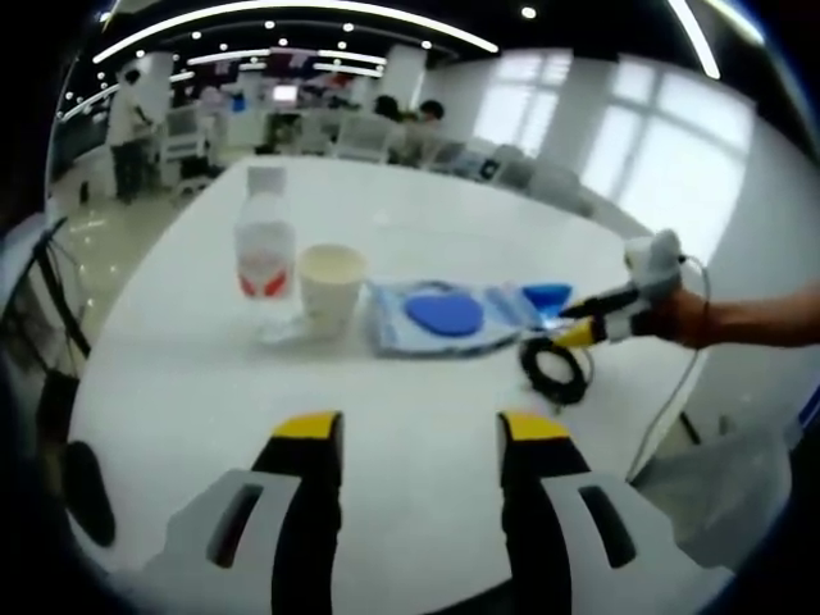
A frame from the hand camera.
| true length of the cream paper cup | 95 mm. |
